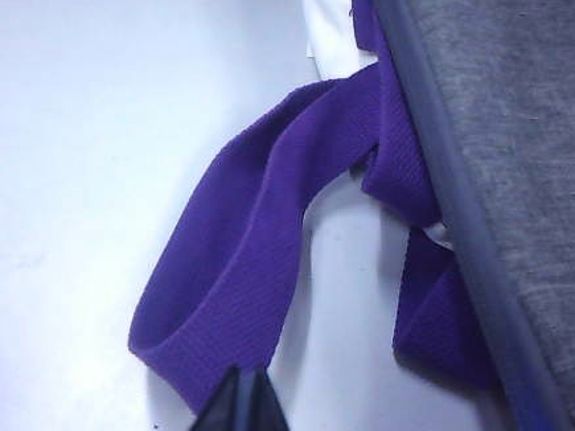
- the grey case at <533, 93> lateral position vs fingertips: 86 millimetres to the right
- fingertip advance needed to reach the grey case at <533, 93>: 126 millimetres
- distance from fingertips to the purple strap at <257, 239>: 116 millimetres
